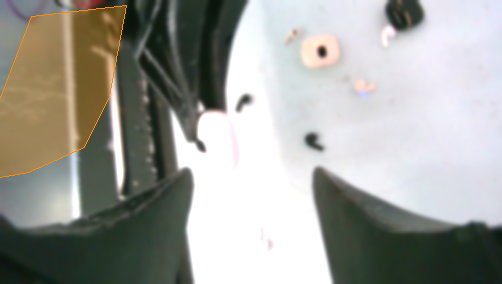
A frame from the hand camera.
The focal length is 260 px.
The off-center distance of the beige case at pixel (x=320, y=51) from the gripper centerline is 97 mm to the right.
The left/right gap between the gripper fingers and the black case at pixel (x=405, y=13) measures 217 mm to the right.
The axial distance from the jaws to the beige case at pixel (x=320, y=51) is 248 mm.
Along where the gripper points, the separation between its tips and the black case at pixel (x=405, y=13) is 287 mm.
